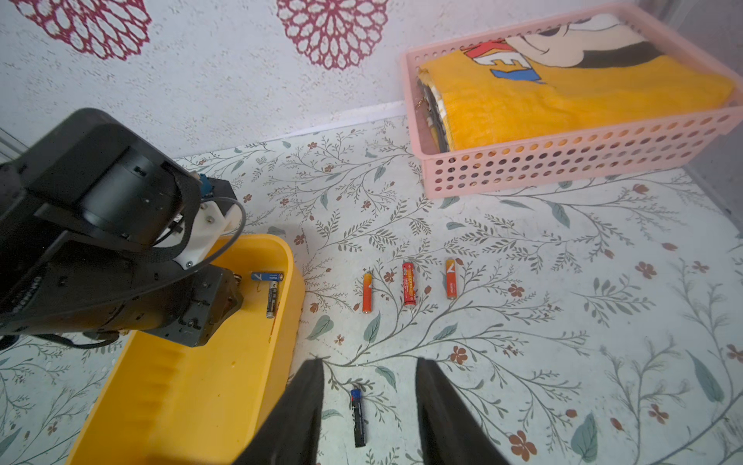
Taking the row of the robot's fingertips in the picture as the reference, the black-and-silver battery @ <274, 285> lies above it.
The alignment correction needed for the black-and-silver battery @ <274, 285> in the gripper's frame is 123 mm to the left and 123 mm down.
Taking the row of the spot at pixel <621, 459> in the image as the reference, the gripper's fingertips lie above it.
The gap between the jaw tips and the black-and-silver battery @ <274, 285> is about 270 mm.
